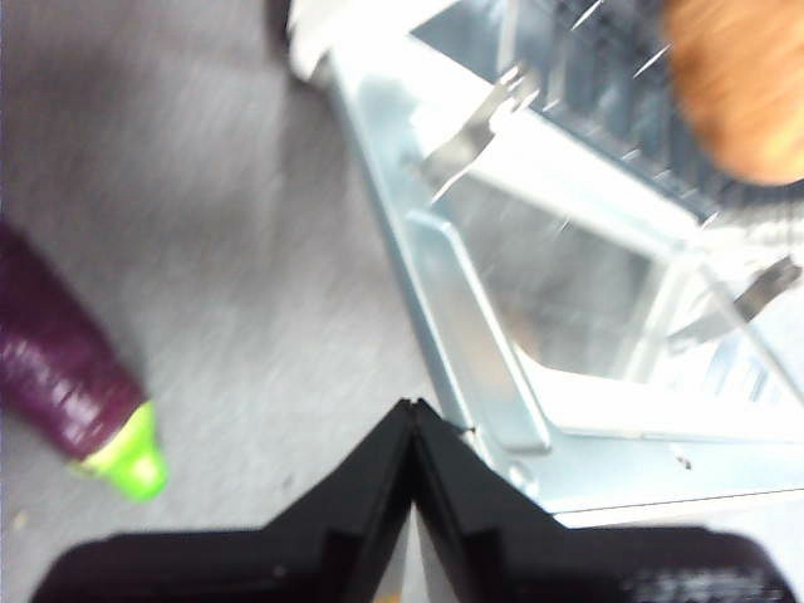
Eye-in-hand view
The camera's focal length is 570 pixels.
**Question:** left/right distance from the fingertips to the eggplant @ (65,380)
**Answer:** Estimate: 4 in to the left.

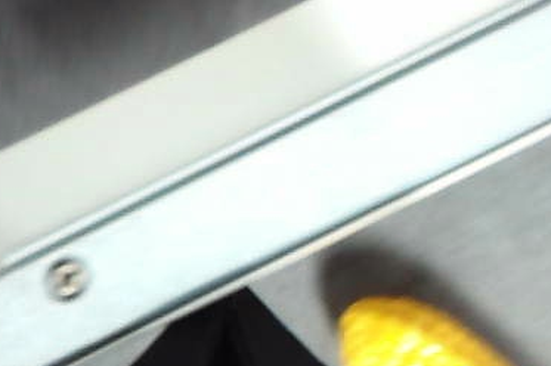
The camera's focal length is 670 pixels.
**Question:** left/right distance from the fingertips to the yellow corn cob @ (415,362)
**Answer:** Estimate: 2 in to the right.

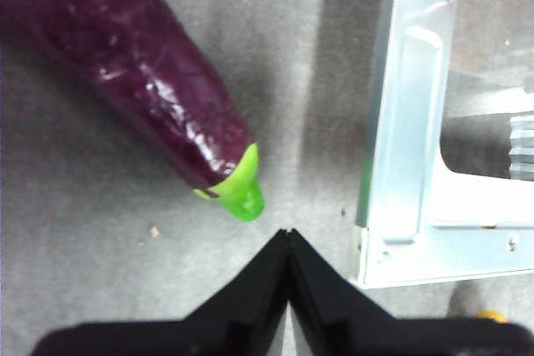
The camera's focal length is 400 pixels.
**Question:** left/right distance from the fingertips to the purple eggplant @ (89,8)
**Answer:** Estimate: 2 in to the left.

